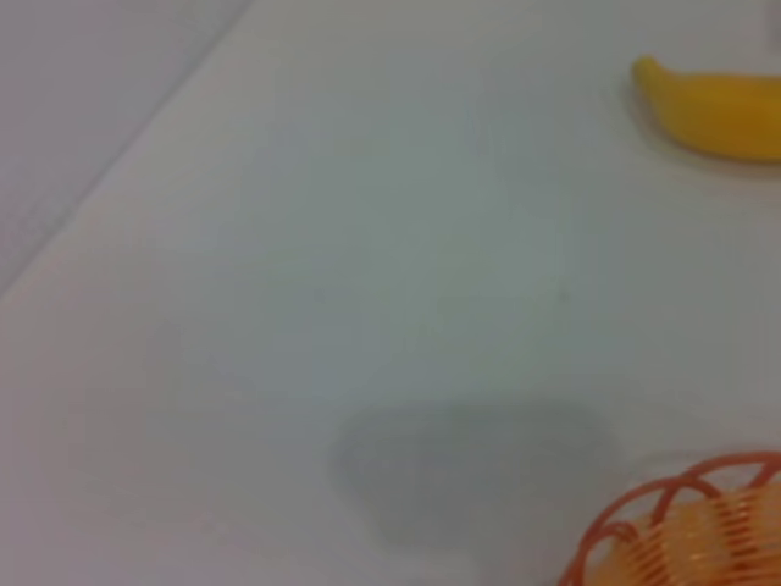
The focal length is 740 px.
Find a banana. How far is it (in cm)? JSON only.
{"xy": [723, 115], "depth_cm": 35.3}
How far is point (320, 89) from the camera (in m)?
0.464
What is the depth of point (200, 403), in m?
0.336
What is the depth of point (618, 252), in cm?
34.7
